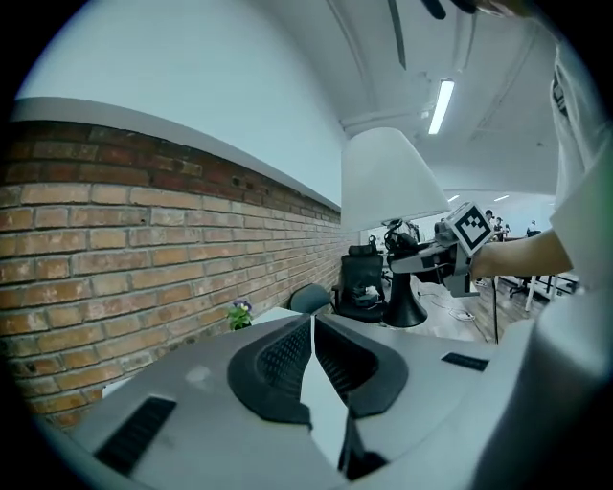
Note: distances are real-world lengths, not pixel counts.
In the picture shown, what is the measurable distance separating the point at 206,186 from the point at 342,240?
5.612ft

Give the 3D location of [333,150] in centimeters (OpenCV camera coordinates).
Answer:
(26.1, -94.8, 129.2)

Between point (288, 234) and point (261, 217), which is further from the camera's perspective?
point (288, 234)

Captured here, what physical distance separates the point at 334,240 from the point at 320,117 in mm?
1256

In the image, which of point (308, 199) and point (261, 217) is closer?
point (261, 217)

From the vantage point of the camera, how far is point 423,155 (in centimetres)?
232.2

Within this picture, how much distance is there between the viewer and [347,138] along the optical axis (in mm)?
1940

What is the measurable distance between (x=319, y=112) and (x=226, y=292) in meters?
1.502

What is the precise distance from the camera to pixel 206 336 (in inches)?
16.23

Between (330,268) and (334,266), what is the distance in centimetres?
12.2

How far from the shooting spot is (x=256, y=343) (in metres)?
0.066

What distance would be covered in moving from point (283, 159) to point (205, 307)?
703mm

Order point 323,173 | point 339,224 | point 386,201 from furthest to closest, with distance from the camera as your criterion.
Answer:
point 339,224
point 323,173
point 386,201

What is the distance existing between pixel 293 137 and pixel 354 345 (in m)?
0.897

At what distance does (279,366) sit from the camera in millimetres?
67

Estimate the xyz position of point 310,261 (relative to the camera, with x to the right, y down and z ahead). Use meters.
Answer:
(0.024, 0.131, 1.121)

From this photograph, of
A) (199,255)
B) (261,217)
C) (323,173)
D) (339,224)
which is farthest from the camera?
(339,224)

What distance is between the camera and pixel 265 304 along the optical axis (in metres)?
0.691

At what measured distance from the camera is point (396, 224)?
24.8 centimetres

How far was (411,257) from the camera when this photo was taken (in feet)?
0.730

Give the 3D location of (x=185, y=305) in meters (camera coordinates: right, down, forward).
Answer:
(-0.399, 0.199, 0.369)

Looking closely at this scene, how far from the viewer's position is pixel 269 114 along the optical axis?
20.04 inches

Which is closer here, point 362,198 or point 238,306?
point 362,198
